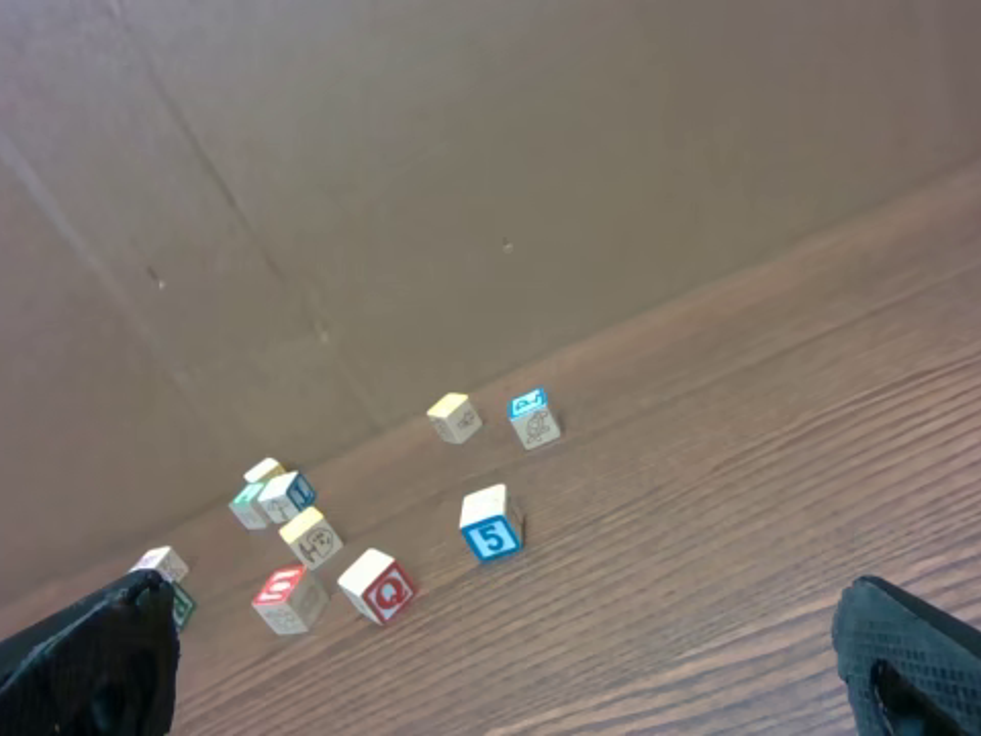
Confirm or deny: the pale cube at pixel column 289, row 604 is wider than 3.9 inches.
Answer: no
From the camera, how far is the pale cube at pixel column 289, row 604? Give it in inches. No need to be exact. Use a full sentence.
Answer: The range from the camera to the pale cube at pixel column 289, row 604 is 17 inches.
What distance is there between the cream cube at pixel column 311, row 538 and the pale cube at pixel column 289, row 604? Give it in inches. No need to be exact. Use a full sentence.
Answer: Between the cream cube at pixel column 311, row 538 and the pale cube at pixel column 289, row 604, the distance is 3 inches.
